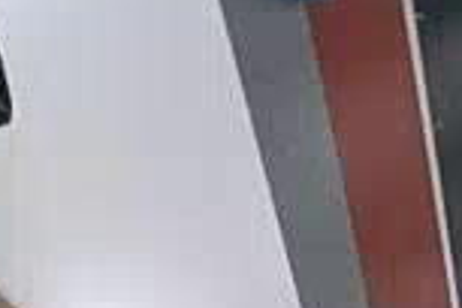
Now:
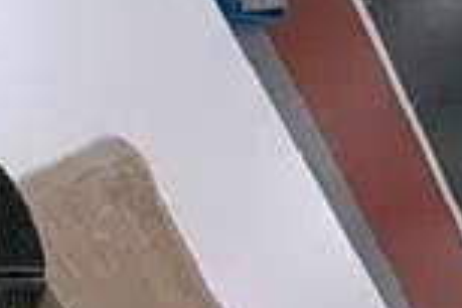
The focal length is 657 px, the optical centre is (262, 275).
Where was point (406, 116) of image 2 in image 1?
[424, 141]
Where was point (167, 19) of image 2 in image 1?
out of view
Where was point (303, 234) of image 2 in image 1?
[205, 132]
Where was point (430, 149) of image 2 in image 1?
[438, 179]
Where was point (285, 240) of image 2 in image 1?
[179, 128]
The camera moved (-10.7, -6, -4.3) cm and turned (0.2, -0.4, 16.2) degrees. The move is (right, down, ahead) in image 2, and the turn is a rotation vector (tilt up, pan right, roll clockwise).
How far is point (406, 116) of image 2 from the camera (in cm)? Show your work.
In image 1: (424, 141)
Lens distortion: small
Corrected for the turn = (424, 141) rotated by (-0.2, 0.4, -16.2) degrees = (385, 103)
Parallax in x = 385 − 406 = -21 px
Pixels from centre = 385 − 262 = 123 px
Depth = (focal length × move right − pixels from centre × move ahead) ÷ parallax = (657 × (-10.7) − 123 × (-4.3)) ÷ (-21) = (-7029.9 − (-528.9)) ÷ (-21) = -6501 ÷ (-21) = 309.6 cm
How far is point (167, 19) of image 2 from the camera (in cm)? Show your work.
In image 1: out of view, so can't triangulate
Depth by eye ≈ 48.7 cm
